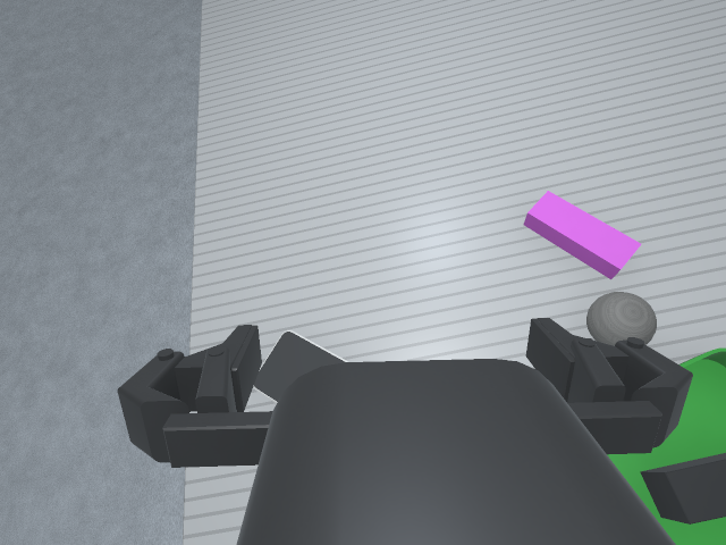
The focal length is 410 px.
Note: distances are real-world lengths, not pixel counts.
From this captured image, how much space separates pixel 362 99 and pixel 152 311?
0.954 meters

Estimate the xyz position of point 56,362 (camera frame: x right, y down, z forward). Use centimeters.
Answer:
(-90.1, 26.5, 120.4)

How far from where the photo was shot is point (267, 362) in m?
0.452

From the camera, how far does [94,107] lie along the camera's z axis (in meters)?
1.683

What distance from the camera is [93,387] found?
1150 mm

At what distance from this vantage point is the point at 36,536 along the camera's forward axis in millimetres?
1006

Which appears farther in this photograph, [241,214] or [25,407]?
[25,407]

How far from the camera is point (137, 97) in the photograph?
1.665 meters

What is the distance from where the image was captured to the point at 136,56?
1.786 metres

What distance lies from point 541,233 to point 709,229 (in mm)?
172

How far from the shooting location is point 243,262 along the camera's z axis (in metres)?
0.522

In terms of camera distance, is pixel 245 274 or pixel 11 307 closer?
pixel 245 274

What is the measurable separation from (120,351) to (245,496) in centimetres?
97.3

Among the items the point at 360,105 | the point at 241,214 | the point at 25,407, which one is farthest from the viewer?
the point at 25,407

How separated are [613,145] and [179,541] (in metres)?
1.157

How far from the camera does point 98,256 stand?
134.8 centimetres

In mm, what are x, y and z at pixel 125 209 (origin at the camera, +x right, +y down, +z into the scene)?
(-821, -217, 1416)
